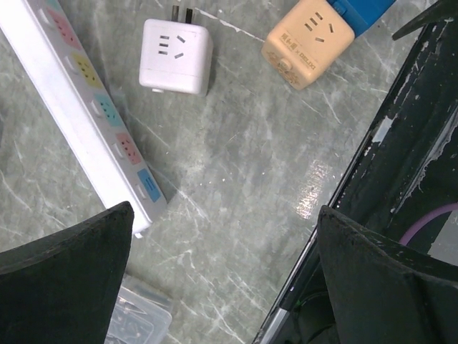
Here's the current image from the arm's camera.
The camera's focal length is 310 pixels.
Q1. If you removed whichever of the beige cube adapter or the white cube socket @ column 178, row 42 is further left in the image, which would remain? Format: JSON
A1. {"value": "the beige cube adapter"}

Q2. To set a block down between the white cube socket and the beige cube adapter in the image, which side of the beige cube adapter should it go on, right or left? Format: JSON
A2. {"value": "left"}

